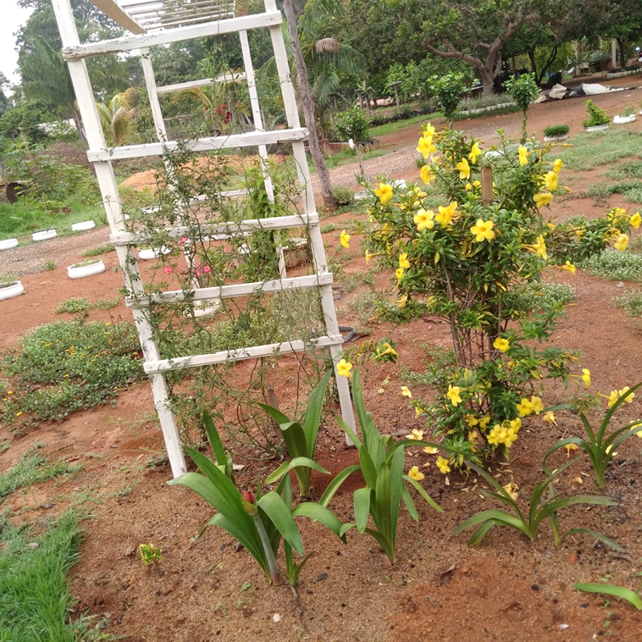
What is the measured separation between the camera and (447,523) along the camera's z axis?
2.26m

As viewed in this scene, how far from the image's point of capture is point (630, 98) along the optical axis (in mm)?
16210

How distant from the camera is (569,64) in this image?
3182 cm

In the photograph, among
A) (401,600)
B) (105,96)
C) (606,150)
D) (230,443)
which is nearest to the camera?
(401,600)

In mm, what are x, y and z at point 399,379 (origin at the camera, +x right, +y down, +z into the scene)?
(465, 344, 3516)

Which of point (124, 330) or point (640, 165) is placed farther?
point (640, 165)

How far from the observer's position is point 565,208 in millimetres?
6617

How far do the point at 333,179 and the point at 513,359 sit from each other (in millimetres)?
11526

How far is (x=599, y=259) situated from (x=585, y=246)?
2.39m

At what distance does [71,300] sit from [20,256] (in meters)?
5.24

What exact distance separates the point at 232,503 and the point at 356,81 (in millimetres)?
18882

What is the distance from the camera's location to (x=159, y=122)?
169 inches

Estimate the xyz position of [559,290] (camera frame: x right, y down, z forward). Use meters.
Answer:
(1.69, -0.21, 4.19)

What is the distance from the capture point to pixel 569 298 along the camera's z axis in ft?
13.6

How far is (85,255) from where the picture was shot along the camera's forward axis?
9.57 meters

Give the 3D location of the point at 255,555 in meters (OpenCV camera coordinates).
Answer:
(-0.23, 0.82, 2.08)

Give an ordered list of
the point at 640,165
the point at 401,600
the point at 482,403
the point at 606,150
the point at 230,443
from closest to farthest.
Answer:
the point at 401,600 → the point at 482,403 → the point at 230,443 → the point at 640,165 → the point at 606,150

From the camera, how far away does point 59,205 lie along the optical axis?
1576cm

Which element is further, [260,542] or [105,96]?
[105,96]

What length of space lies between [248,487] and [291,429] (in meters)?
0.52

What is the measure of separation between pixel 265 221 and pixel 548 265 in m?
1.19

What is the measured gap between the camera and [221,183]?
268 centimetres

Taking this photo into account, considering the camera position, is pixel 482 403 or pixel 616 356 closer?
pixel 482 403
